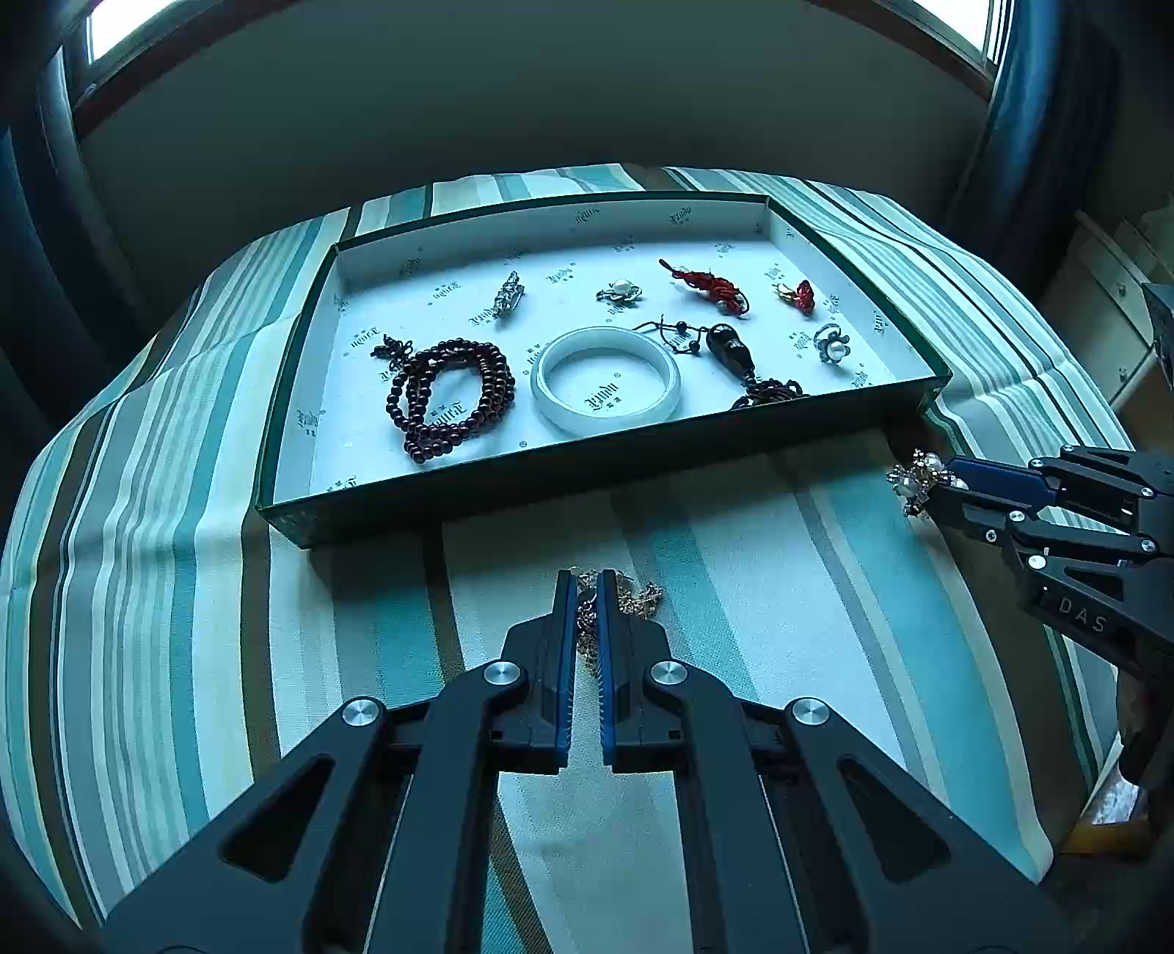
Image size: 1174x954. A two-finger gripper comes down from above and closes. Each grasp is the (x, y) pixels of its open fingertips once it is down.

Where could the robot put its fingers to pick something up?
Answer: [[484, 294], [536, 300]]

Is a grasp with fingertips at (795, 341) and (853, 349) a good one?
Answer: Yes

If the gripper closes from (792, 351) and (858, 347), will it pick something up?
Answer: Yes

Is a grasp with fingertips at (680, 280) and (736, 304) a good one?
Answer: No

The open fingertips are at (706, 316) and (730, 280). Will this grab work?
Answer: Yes

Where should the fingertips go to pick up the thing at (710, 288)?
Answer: [[687, 311], [743, 282]]

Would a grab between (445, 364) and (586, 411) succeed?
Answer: No

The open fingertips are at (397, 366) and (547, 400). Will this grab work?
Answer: No

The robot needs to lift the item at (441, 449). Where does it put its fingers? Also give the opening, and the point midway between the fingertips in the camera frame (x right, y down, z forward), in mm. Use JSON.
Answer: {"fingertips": [[385, 384], [522, 425]], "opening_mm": 77, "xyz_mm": [-63, -34, 198]}

